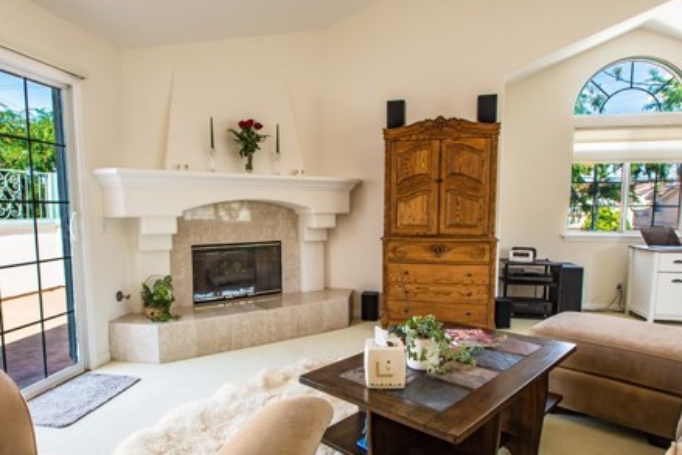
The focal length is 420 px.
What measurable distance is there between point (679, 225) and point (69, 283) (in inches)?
229

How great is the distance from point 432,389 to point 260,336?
2168mm

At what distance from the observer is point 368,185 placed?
14.4 feet

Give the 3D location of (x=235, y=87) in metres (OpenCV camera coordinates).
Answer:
(-0.99, -1.28, 3.85)

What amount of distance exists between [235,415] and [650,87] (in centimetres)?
512

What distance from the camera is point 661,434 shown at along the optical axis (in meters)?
2.08

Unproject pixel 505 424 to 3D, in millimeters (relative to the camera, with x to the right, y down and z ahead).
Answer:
(780, 948, 2031)

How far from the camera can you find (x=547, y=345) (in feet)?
7.06

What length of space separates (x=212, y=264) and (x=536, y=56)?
3481 millimetres

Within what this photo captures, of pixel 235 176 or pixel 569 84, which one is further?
pixel 569 84

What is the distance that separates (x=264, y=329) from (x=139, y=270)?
3.79 ft

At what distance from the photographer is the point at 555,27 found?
3.90 meters

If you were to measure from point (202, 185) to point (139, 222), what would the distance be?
1.94 feet

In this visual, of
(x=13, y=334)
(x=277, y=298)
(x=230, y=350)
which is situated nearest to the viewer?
(x=13, y=334)

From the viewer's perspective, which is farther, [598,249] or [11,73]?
[598,249]

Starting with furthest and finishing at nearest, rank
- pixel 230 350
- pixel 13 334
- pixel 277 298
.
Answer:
pixel 277 298, pixel 230 350, pixel 13 334

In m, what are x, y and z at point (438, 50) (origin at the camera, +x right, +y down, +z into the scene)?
(0.92, -1.69, 4.15)

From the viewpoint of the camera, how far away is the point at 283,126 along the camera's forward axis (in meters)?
4.12

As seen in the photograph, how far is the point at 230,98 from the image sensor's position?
382cm

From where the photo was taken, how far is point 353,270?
14.7ft

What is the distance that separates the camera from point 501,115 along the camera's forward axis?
159 inches

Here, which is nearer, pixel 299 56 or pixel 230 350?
pixel 230 350

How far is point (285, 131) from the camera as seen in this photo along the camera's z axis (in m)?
4.12
